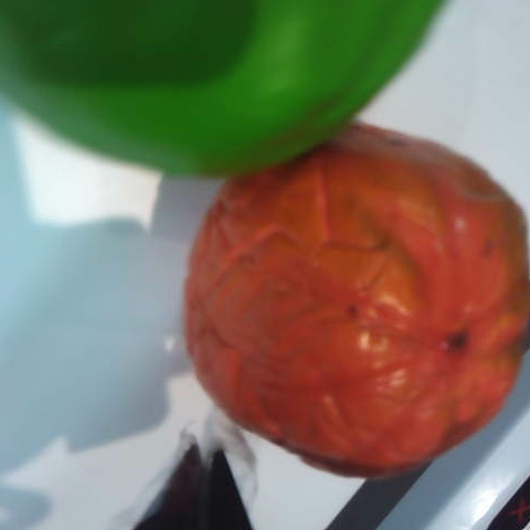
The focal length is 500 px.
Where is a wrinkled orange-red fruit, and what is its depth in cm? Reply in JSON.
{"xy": [359, 281], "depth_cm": 8.0}
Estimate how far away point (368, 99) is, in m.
0.070
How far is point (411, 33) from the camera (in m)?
0.066
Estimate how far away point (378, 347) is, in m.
0.081
